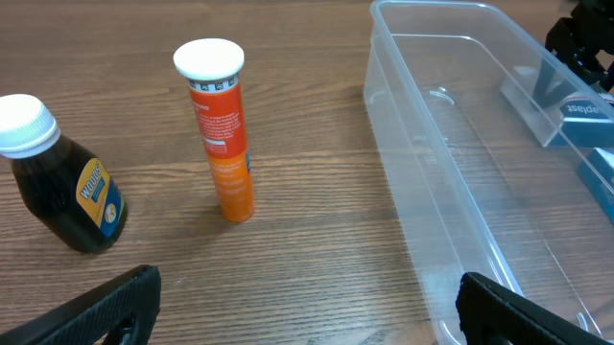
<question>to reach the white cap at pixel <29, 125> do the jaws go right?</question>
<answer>No</answer>
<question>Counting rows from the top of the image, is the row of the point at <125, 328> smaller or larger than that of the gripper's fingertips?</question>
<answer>Larger</answer>
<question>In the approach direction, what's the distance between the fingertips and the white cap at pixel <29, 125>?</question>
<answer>80 millimetres</answer>
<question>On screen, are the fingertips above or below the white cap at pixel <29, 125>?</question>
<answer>Below</answer>
